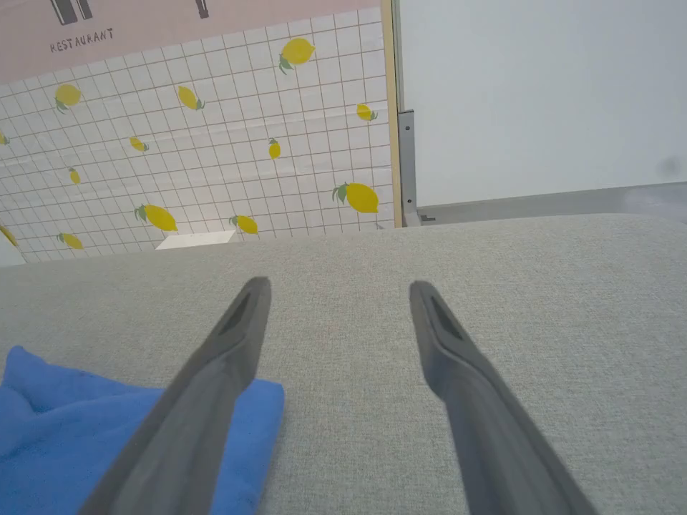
Need depth of point (610,146) from the camera. Report lengths in centimetres. Digits only. -> 100.3
Camera distance of point (653,105)? Report lengths in centimetres. Digits only. -> 93.8
Quick check: how far is point (620,310) from point (610,146)? Report lengths in centimetres. Digits only. -> 97.0
Which is closest to the camera between point (620,310) and point (426,61)? -> point (620,310)
Where along the depth axis is point (593,74), counting from the camera? Report lengths in centimetres. Digits only. -> 91.2
